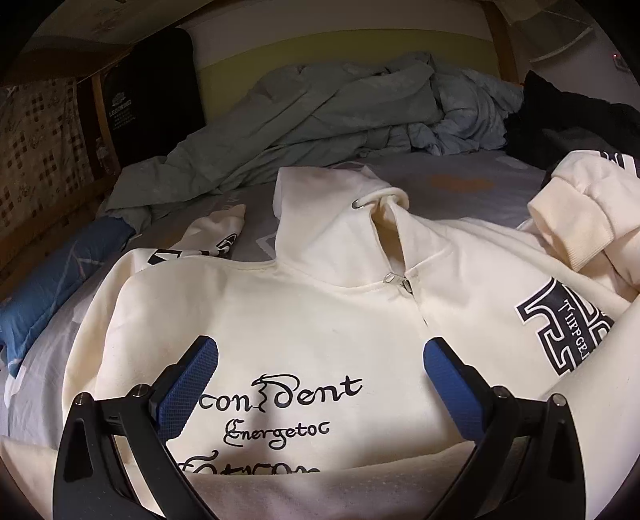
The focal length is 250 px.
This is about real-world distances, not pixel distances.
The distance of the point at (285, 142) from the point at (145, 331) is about 601 mm.
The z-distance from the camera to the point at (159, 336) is 161 mm.
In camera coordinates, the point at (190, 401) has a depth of 81 mm.
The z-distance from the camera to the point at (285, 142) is 609 mm.
